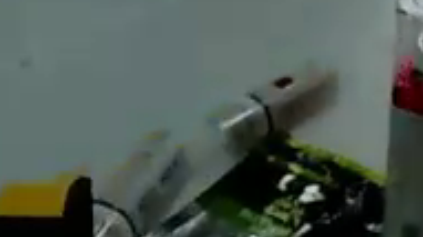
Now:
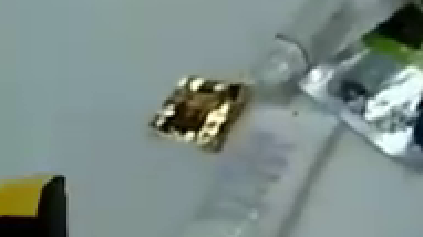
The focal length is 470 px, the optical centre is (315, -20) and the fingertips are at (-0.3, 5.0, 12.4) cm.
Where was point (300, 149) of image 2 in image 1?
out of view
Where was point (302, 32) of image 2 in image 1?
[126, 196]
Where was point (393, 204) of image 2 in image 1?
out of view
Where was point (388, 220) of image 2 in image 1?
out of view
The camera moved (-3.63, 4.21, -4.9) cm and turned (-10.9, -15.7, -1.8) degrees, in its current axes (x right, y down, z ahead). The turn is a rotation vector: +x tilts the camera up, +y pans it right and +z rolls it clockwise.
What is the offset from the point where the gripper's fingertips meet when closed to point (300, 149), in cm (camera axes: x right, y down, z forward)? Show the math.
Match in image 1: out of view, so can't triangulate
Depth by eye ≈ 27.1 cm
Right of the camera ≈ -0.9 cm
Down from the camera ≈ 10.2 cm
From the fingertips = (right, down, depth) − fingertips = (-0.9, 10.2, 27.1) − (-0.3, 5.0, 12.4) = (-0.6, 5.2, 14.7) cm
Between the fingers? no
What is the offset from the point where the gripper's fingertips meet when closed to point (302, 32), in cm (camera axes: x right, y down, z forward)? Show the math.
Match in image 1: (126, 196)
Lens distortion: too large to triangulate
Depth by eye ≈ 34.9 cm
Right of the camera = (x − centre x) × depth ÷ focal length = (302 − 315) × 34.9 ÷ 470 = -1.0 cm
Down from the camera = (y − centre y) × depth ÷ focal length = (32 − (-20)) × 34.9 ÷ 470 = 3.9 cm
From the fingertips = (right, down, depth) − fingertips = (-1.0, 3.9, 34.9) − (-0.3, 5.0, 12.4) = (-0.7, -1.1, 22.5) cm
Between the fingers? no
